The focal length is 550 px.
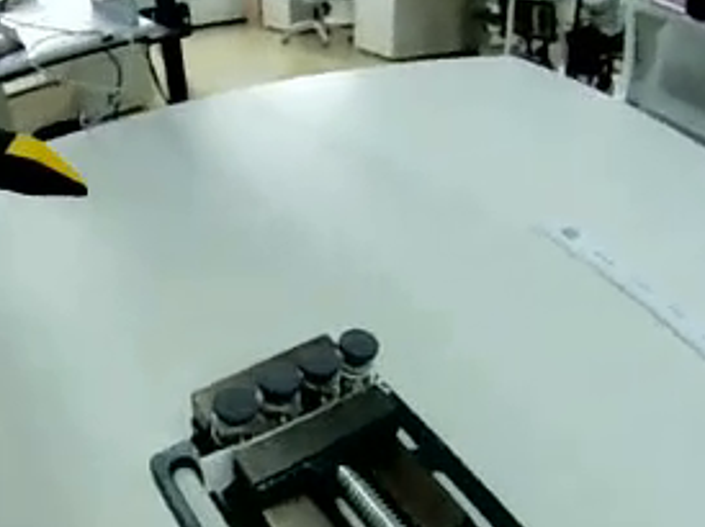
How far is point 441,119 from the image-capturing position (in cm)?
71.2

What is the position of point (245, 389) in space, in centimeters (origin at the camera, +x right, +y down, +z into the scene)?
(-4.6, 5.5, 23.2)

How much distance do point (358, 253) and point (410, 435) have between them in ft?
0.582

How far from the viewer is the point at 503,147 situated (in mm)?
652

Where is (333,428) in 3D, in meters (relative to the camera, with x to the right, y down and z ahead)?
(-0.007, 0.072, 0.233)

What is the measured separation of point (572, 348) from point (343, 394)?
0.199 m

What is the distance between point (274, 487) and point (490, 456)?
0.133 m

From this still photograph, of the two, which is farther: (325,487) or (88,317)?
(88,317)

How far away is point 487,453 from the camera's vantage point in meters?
0.285

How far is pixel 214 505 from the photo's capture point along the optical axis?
0.238 meters

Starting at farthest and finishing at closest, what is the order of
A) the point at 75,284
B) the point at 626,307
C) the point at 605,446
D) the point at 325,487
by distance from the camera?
the point at 626,307 > the point at 75,284 > the point at 605,446 > the point at 325,487

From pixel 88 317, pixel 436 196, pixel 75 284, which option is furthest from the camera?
pixel 436 196

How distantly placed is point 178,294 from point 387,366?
15.4 centimetres

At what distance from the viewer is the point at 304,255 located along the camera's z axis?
0.421 meters

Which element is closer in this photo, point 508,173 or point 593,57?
point 508,173

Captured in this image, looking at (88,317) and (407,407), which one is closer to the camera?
(407,407)

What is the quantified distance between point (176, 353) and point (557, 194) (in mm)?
435

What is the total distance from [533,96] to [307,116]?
43.6 centimetres

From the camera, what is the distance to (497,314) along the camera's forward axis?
1.266ft

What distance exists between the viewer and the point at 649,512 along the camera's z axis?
0.852 feet

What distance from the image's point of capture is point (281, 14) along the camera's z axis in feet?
14.403

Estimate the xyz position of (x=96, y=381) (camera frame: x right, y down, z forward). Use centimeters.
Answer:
(-15.1, 7.0, 29.4)

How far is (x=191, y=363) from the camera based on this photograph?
1.035 ft
